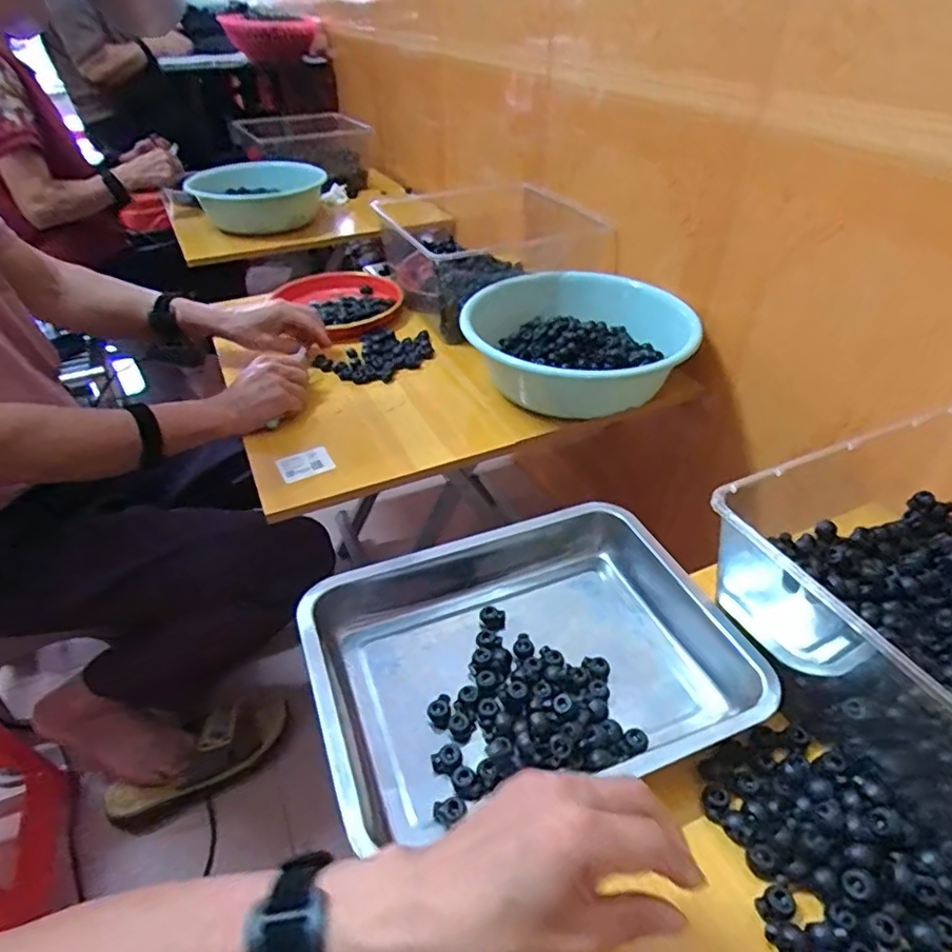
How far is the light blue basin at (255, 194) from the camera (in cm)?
152.7
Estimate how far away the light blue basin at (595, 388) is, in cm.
84.8
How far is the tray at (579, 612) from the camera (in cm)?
49.3
